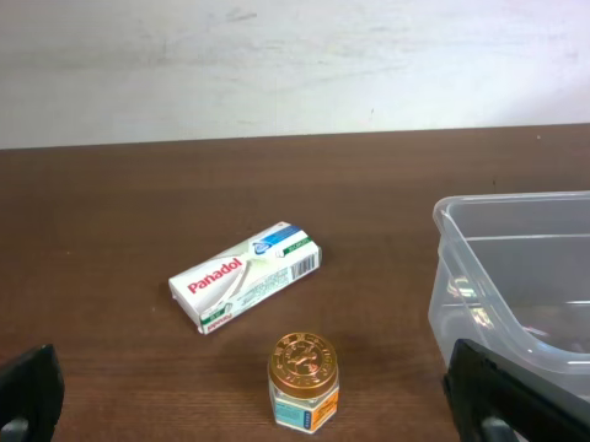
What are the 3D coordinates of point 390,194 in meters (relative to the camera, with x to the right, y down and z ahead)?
(0.109, -0.031, 0.476)

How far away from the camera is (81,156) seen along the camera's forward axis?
575 millimetres

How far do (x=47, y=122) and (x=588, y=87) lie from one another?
807 millimetres

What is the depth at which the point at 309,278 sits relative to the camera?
357 millimetres

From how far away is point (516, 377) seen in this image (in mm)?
77

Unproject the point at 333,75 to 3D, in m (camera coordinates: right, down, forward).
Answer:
(0.054, -0.209, 0.579)

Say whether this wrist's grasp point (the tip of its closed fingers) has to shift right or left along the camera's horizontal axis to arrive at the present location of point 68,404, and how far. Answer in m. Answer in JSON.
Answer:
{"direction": "left", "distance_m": 0.142}

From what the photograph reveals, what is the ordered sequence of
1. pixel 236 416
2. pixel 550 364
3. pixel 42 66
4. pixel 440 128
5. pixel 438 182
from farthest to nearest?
pixel 440 128, pixel 42 66, pixel 438 182, pixel 236 416, pixel 550 364

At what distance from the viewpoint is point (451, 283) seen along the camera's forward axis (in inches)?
10.37

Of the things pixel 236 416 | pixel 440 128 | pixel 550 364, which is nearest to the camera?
pixel 550 364

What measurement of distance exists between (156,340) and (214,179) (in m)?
0.256

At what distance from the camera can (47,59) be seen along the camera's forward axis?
0.534 m

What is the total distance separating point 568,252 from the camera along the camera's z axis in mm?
303

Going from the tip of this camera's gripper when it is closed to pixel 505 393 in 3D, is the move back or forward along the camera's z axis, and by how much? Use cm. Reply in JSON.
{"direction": "back", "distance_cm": 1.7}

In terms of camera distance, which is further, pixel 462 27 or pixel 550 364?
pixel 462 27

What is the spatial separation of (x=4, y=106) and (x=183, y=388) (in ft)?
1.822

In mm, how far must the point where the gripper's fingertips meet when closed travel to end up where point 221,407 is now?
187

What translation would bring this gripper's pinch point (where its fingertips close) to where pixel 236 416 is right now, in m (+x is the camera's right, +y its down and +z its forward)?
(-0.028, 0.091, 0.156)

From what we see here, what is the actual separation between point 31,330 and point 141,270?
4.00 inches

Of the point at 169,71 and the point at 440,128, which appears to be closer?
the point at 169,71

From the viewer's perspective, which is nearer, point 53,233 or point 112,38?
point 53,233

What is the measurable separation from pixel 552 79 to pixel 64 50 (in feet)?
2.281

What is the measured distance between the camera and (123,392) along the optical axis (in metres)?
0.261

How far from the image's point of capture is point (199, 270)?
32.0 cm

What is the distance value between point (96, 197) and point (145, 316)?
8.98 inches

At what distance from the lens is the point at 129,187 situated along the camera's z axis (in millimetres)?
495

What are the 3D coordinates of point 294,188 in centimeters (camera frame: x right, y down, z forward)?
(-0.2, -4.0, 48.9)
